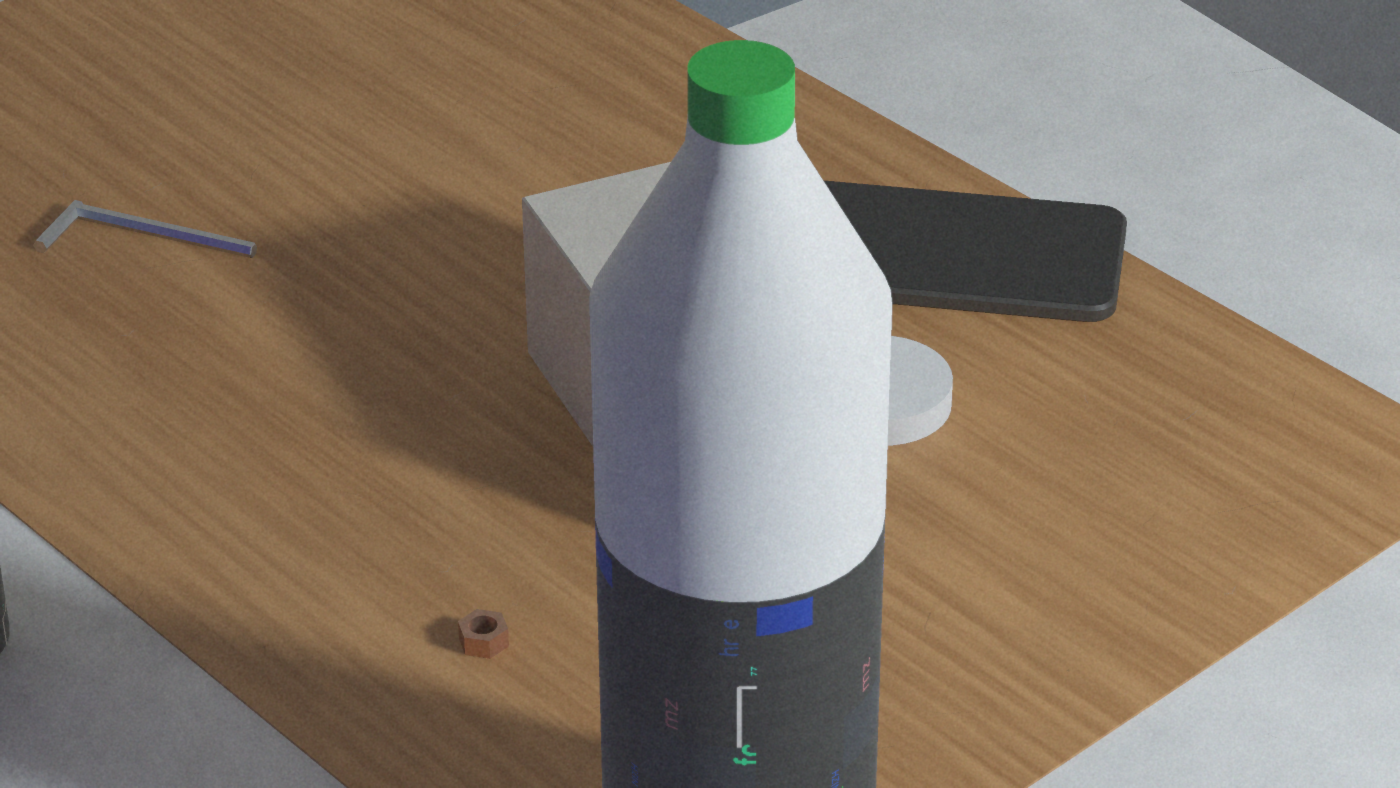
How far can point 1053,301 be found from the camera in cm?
143.8

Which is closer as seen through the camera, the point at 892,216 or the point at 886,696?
the point at 886,696

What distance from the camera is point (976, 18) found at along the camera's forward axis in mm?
1635

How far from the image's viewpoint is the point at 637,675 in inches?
42.98

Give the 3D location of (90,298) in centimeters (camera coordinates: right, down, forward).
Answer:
(-24.6, -3.9, 145.6)

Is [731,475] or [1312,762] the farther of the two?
[1312,762]

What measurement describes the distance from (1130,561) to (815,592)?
11.14 inches

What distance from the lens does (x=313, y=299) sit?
1.455 m

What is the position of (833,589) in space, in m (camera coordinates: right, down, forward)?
(0.040, 0.058, 1.067)

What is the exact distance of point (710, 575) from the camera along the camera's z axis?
1053mm

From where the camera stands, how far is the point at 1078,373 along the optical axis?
1.412 m

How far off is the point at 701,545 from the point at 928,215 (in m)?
0.465

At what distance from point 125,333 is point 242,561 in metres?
0.157

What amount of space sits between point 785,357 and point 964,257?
0.460 metres

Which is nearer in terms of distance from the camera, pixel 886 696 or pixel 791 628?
pixel 791 628

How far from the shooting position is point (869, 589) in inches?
42.73

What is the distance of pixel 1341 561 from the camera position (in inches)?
51.87
